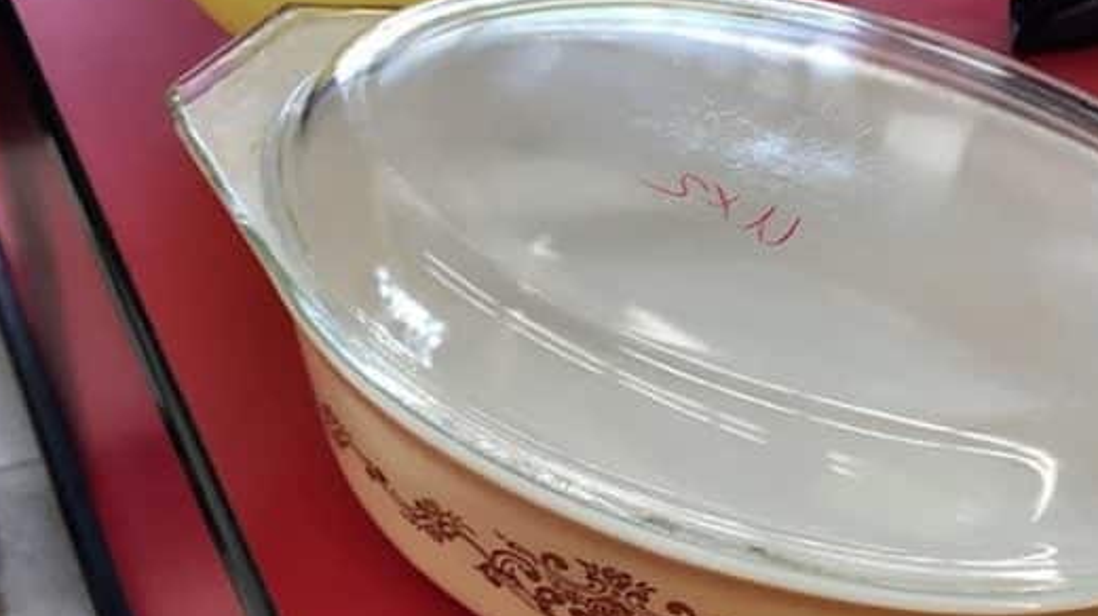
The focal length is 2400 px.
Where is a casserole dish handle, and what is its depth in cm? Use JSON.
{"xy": [256, 100], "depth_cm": 64.8}
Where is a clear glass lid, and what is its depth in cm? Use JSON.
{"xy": [799, 294], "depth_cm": 64.6}
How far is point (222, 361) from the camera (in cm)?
69.6
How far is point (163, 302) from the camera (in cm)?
71.4
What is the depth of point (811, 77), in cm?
69.6
